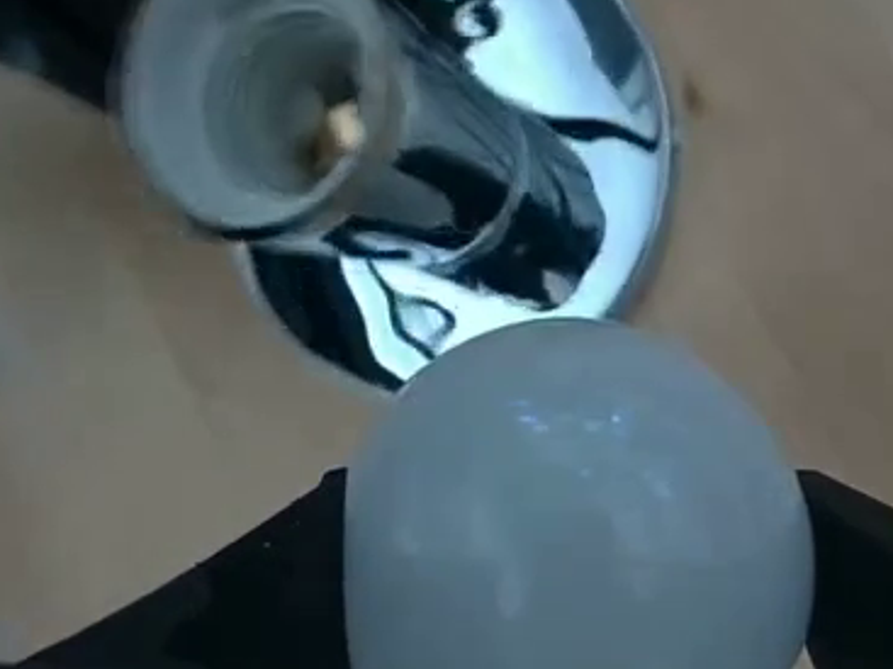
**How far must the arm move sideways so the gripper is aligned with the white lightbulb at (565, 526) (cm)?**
Something like 0.4 centimeters left.

